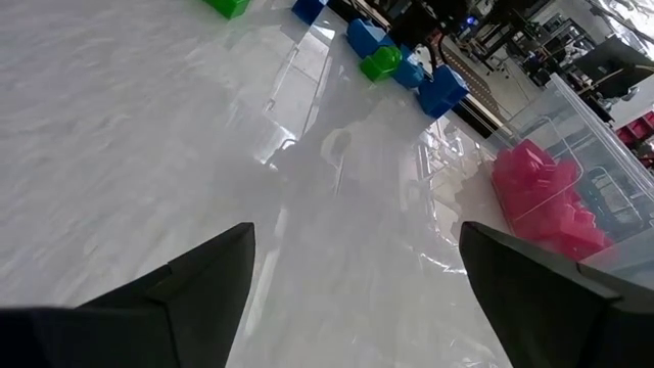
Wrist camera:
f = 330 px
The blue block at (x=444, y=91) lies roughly 0.433 m from the fingertips.
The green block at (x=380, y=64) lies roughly 0.390 m from the fingertips.
